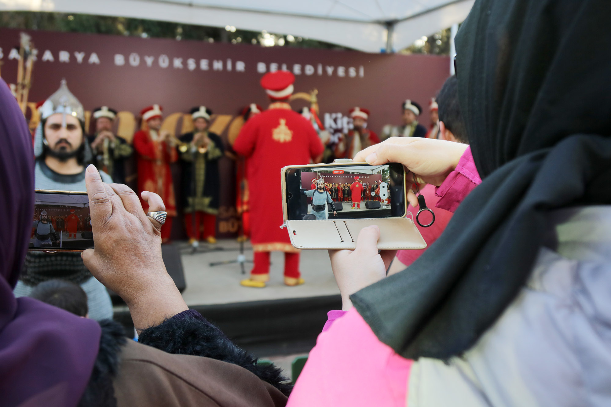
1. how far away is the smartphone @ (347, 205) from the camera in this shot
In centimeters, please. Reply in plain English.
I'd say 66.7 cm.
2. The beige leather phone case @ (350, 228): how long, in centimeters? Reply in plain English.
Best guess, 15.6 cm.
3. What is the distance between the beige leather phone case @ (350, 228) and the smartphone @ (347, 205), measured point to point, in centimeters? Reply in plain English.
Approximately 3.8 cm.
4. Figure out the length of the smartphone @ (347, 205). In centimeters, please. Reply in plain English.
It measures roughly 15.4 cm.
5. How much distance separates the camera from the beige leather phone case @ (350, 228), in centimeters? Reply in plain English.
Looks like 63.8 cm.
